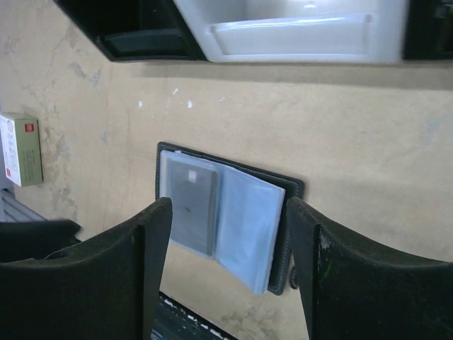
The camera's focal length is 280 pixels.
What is the lateral distance, with direction, from the gripper tips to the dark grey credit card located at (192,205)?
A: right by 3.6 centimeters B: left by 3.6 centimeters
B: left by 3.6 centimeters

Find the depth of the dark grey credit card located at (192,205).
A: 13.1 centimeters B: 6.5 centimeters C: 26.4 centimeters
C: 26.4 centimeters

